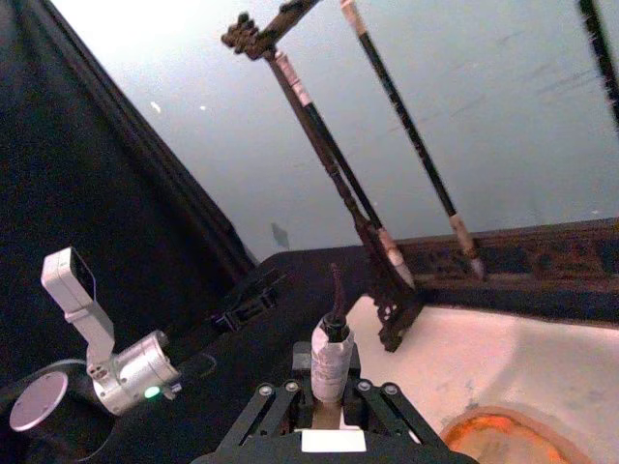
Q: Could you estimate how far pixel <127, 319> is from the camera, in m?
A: 0.90 m
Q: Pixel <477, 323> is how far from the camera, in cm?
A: 38 cm
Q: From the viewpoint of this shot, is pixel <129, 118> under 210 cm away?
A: yes
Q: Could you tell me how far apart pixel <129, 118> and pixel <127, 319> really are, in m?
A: 0.49 m
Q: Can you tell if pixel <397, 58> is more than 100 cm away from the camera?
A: no
